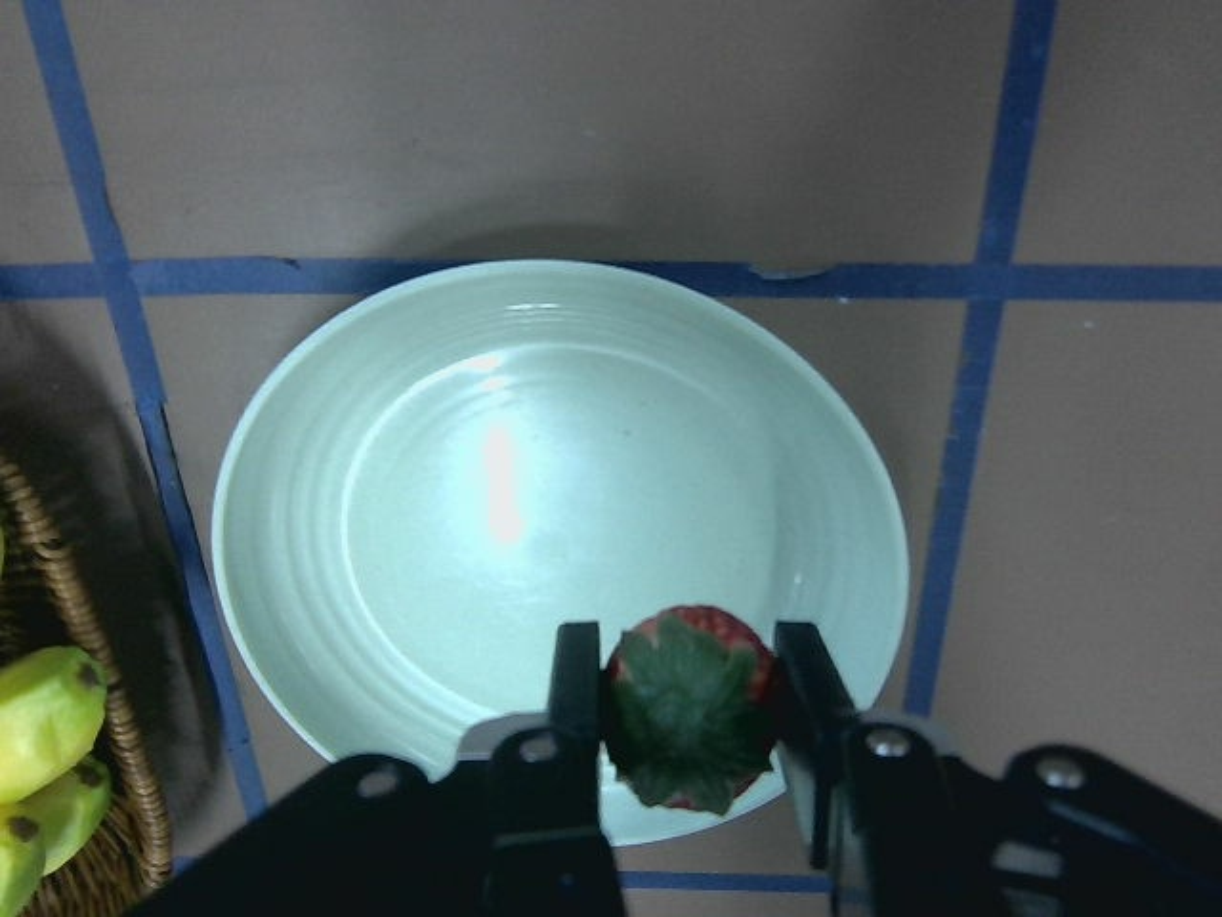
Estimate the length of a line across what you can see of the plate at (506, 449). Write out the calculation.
True span ≈ 18.3 cm
Edges: (214, 560), (876, 451)
Apparent span = √((876 − 214)² + (560 − 451)²) = 671 px
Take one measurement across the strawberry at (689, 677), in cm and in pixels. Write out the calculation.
True span ≈ 3.2 cm
Edges: (686, 806), (692, 605)
Apparent span = √((692 − 686)² + (806 − 605)²) = 201 px
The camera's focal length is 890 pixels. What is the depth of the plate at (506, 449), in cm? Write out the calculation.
Depth = focal length × true span ÷ apparent span = 890 × 18.3 ÷ 671 = 24.3 cm
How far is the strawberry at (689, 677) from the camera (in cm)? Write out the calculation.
Depth = focal length × true span ÷ apparent span = 890 × 3.2 ÷ 201 = 14.2 cm
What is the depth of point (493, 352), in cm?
23.7
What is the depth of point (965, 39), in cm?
21.2
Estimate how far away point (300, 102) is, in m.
0.223
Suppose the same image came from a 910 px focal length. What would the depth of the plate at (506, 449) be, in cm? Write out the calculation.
Depth = focal length × true span ÷ apparent span = 910 × 18.3 ÷ 671 = 24.8 cm
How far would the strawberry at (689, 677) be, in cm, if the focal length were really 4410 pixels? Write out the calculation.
Depth = focal length × true span ÷ apparent span = 4410 × 3.2 ÷ 201 = 70.2 cm
